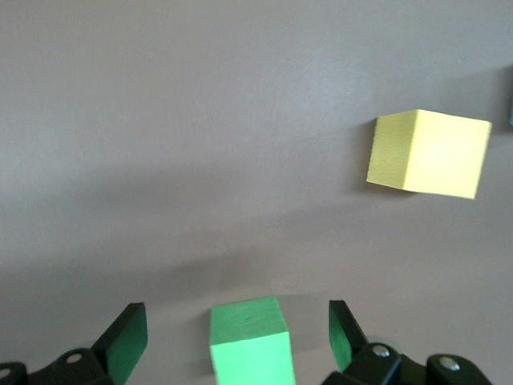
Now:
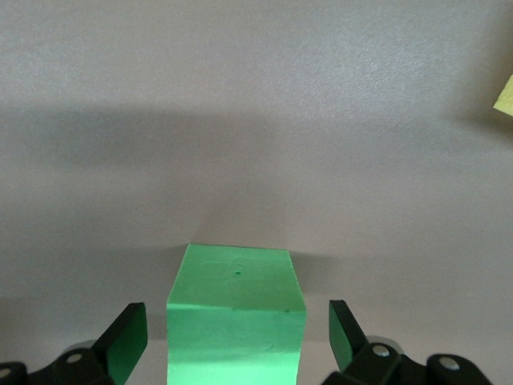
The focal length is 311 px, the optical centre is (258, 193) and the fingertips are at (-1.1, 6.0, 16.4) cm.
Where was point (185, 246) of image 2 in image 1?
[210, 309]
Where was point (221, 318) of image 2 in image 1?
[242, 347]
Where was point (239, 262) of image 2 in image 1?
[246, 311]
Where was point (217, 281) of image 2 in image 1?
[235, 326]
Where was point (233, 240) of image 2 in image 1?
[238, 298]
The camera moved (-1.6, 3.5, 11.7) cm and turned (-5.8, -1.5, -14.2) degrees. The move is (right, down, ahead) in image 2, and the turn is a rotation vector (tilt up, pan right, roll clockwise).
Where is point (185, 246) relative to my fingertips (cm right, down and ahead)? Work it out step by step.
Match in image 1: (210, 309)
Lens distortion: small
Corrected for the turn = (210, 309) rotated by (5.8, 1.5, 14.2) degrees = (197, 261)
Parallax in y = 261 - 246 = 15 px
Pixels from centre = 261 - 193 = 68 px
Depth = (focal length · move down - pixels from centre · move ahead) / parallax = (311 · 3.5 - 68 · 11.7) / 15 = (1088.5 - 795.6) / 15 = 292.9 / 15 = 19.5 cm
Right of the camera = (x - centre x) · depth / focal length = (185 - 258) · 19.5 / 311 = -4.6 cm
Down from the camera = (y - centre y) · depth / focal length = (246 - 193) · 19.5 / 311 = 3.3 cm
Offset = (right, down, depth) - fingertips = (-4.6, 3.3, 19.5) - (-1.1, 6.0, 16.4) = (-3.5, -2.7, 3.1) cm
Would closing now pinch that exact spot? no
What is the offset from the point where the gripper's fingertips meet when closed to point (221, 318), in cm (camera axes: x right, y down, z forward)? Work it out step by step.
Match in image 1: (242, 347)
Lens distortion: small, but the parallax is too slight for a reliable depth
Depth by eye ≈ 13.0 cm
Right of the camera = (x - centre x) · depth / focal length = (221 - 258) · 13.0 / 311 = -1.5 cm
Down from the camera = (y - centre y) · depth / focal length = (318 - 193) · 13.0 / 311 = 5.2 cm
Offset = (right, down, depth) - fingertips = (-1.5, 5.2, 13.0) - (-1.1, 6.0, 16.4) = (-0.4, -0.8, -3.4) cm
Would closing now pinch that exact spot? maybe
